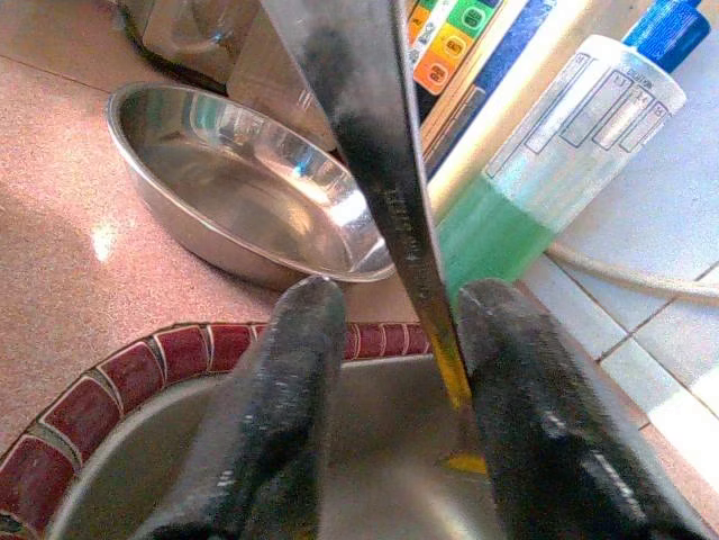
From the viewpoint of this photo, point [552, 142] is 23.6 centimeters away.
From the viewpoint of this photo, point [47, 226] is 16.7 centimeters away.
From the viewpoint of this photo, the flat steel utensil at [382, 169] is 6.5 centimeters away.
